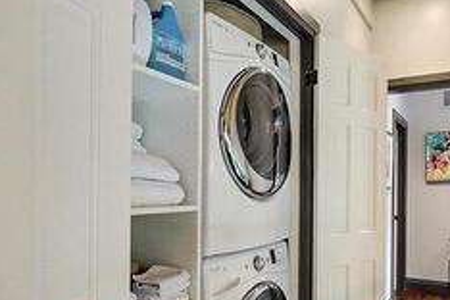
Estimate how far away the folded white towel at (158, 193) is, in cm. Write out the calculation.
Endpoints: (130, 193), (185, 193)
True size ≈ 15.8 cm
Size in the image = 185 - 130 = 55 px
Focal length ≈ 420 px
Depth = focal length × true size / size in the image = 420 × 15.8 / 55 = 120.7 cm
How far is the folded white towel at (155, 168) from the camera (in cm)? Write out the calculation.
Endpoints: (130, 170), (180, 174)
True size ≈ 14.4 cm
Size in the image = √((180 - 130)² + (174 - 170)²) = 50 px
Depth = focal length × true size / size in the image = 420 × 14.4 / 50 = 121.0 cm
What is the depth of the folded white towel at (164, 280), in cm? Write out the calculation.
Endpoints: (132, 278), (190, 278)
True size ≈ 18.1 cm
Size in the image = 190 - 132 = 58 px
Depth = focal length × true size / size in the image = 420 × 18.1 / 58 = 131.1 cm
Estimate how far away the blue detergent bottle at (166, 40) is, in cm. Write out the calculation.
Endpoints: (166, 1), (166, 74)
True size ≈ 22.4 cm
Size in the image = 74 - 1 = 73 px
Depth = focal length × true size / size in the image = 420 × 22.4 / 73 = 128.9 cm
